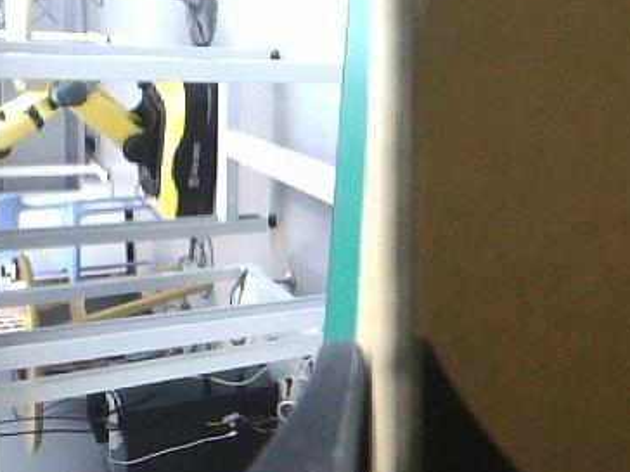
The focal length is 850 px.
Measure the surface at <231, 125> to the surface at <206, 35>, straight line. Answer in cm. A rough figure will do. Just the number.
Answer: 39
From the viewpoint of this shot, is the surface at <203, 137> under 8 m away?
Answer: yes
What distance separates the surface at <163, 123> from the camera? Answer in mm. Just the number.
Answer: 3889
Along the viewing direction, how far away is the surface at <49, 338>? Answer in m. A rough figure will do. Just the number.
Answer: 2.23
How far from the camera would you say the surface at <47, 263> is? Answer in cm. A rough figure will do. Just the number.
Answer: 427
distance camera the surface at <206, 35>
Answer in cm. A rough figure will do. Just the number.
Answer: 353
